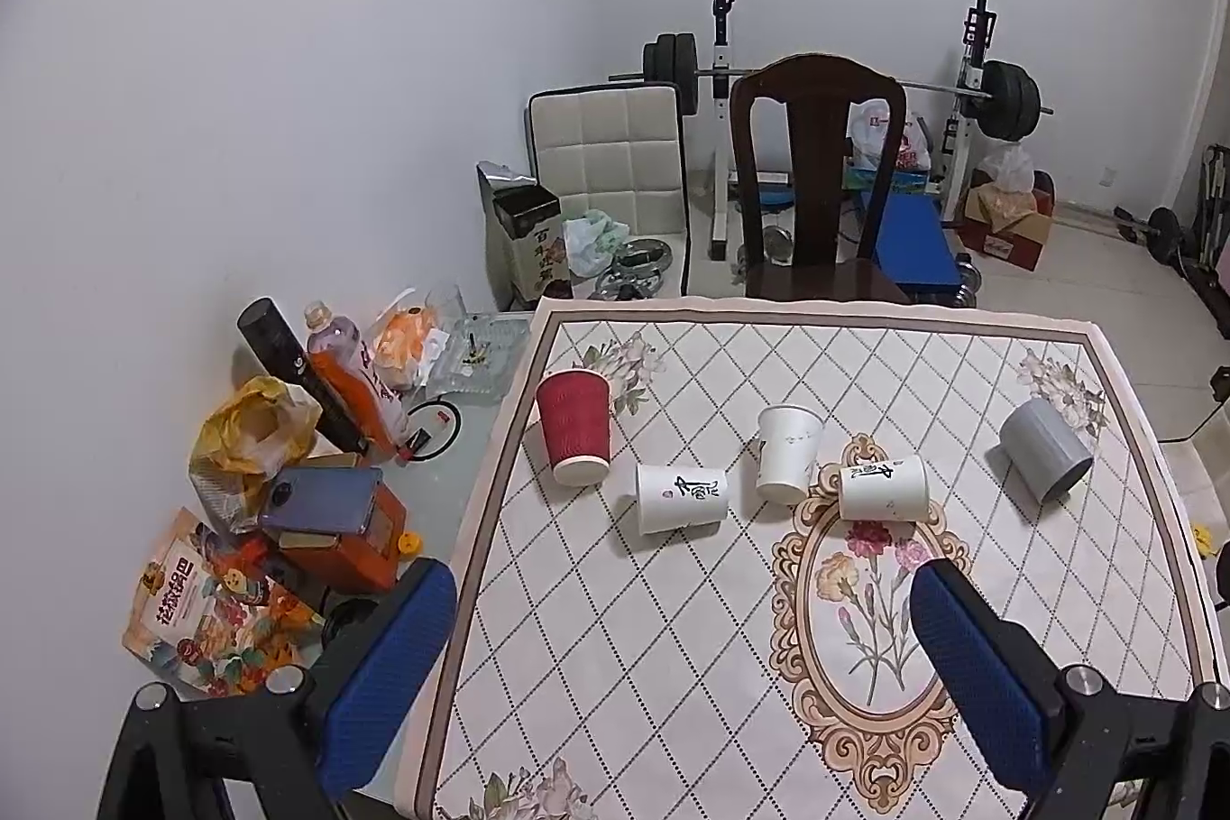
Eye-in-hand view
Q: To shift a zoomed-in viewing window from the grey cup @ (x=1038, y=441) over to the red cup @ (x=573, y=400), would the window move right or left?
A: left
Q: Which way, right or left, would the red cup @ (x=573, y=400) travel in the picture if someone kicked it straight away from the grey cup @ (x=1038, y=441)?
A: left
